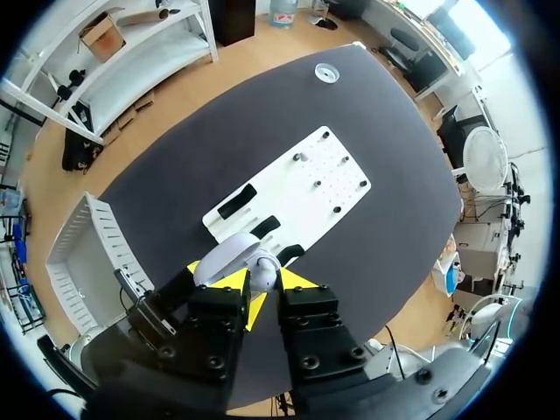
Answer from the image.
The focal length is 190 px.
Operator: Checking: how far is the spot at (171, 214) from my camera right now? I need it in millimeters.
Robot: 309 mm
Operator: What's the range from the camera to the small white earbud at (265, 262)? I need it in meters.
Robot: 0.108 m
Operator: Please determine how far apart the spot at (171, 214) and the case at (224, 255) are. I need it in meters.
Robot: 0.262 m
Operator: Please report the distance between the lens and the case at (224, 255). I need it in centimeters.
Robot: 9.9 cm
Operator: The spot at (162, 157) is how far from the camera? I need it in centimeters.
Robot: 31.4 cm
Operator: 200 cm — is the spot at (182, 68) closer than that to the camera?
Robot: yes
